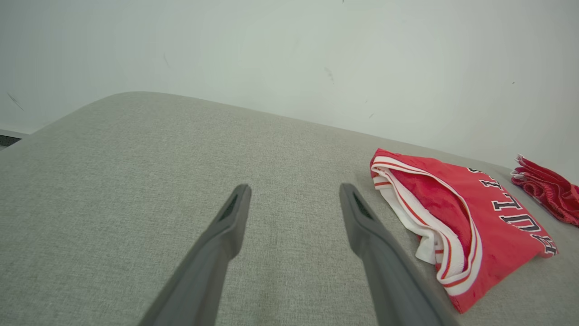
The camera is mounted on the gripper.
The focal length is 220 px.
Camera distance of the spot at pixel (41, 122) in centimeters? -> 60.6 cm
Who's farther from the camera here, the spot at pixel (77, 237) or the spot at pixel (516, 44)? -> the spot at pixel (516, 44)
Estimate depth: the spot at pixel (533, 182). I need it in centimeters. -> 39.3 cm
